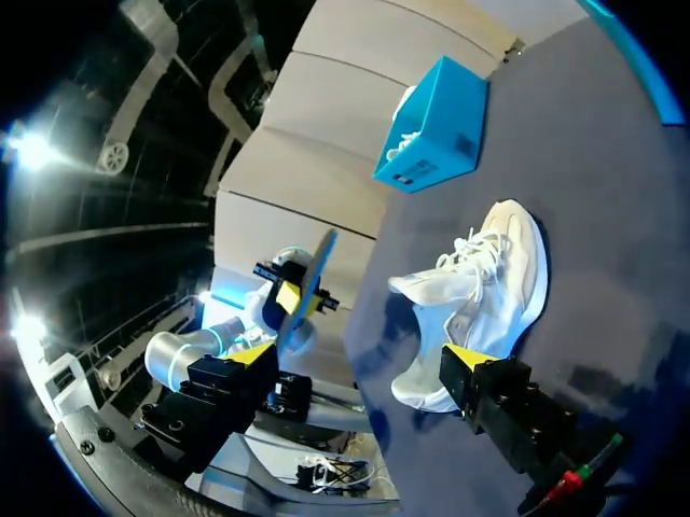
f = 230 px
How far into the scene is point column 527, row 192, counting from the camera (m)?
Estimated at 0.26 m.
How far into the scene is point column 283, row 179, counting from the camera (m)?
Estimated at 1.61 m.
How far into the scene is point column 285, row 269, counting from the camera (m)?
Estimated at 0.32 m.
How far into the scene is point column 346, row 206, counting from the camera (m)?
Estimated at 1.71 m.
